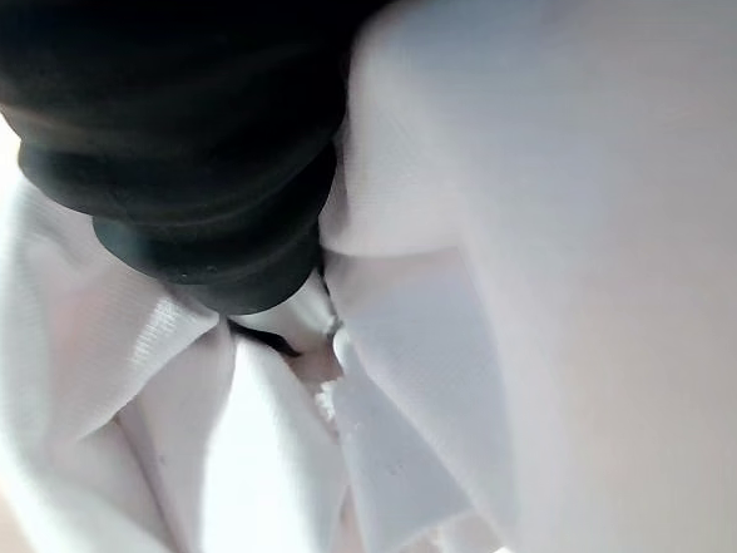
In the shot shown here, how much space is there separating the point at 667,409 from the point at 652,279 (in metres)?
0.02

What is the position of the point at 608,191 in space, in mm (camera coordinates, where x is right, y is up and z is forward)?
(36, 13, 62)

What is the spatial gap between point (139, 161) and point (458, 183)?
1.99 inches

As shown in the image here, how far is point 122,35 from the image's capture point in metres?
0.05

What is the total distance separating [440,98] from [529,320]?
4.1 centimetres

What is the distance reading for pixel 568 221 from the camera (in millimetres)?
64

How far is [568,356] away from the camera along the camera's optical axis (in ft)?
0.23

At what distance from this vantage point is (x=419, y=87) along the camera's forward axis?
63mm

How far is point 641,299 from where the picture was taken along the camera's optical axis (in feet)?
0.21

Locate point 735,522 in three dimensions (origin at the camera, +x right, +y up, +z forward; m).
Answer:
(0.061, -0.041, 0.063)

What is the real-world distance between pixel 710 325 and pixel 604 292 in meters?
0.01

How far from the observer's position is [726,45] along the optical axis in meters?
0.05

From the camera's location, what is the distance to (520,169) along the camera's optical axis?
0.06m

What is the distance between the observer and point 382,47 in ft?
0.20

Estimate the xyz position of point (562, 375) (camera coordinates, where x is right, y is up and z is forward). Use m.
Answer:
(0.036, -0.018, 0.073)

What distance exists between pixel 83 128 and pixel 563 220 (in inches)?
2.89

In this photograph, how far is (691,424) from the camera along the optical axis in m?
0.06

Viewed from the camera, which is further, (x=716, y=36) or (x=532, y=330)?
(x=532, y=330)

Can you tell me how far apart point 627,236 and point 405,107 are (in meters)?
0.04
